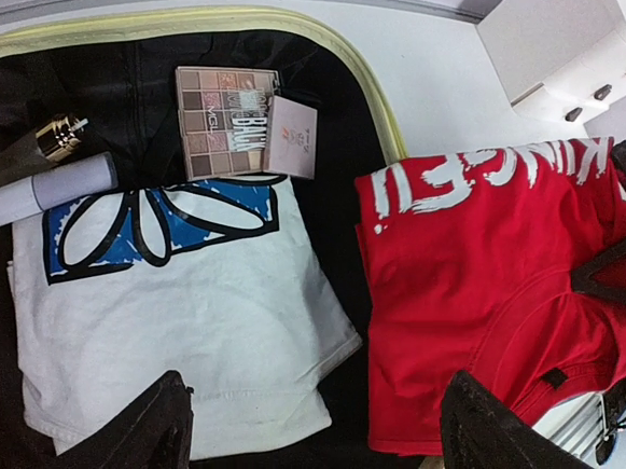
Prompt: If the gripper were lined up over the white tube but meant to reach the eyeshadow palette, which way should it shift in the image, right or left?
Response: Right

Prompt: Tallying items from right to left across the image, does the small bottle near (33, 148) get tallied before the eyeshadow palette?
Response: No

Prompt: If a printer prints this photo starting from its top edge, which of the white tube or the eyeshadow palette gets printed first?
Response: The eyeshadow palette

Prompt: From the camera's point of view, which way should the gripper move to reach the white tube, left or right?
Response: Left

